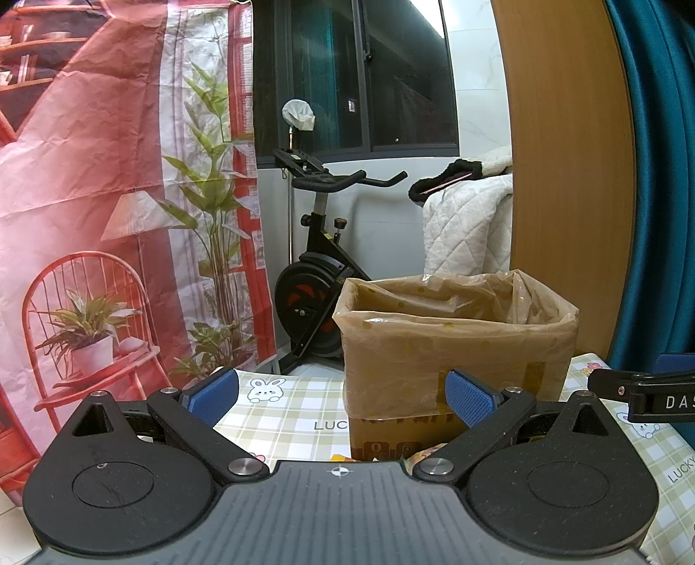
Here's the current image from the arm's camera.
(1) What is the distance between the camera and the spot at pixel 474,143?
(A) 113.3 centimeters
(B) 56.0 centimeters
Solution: A
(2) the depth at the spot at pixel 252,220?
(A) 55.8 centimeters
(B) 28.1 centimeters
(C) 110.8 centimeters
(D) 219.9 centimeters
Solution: C
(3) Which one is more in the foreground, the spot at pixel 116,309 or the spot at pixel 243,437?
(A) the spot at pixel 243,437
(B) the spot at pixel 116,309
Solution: A
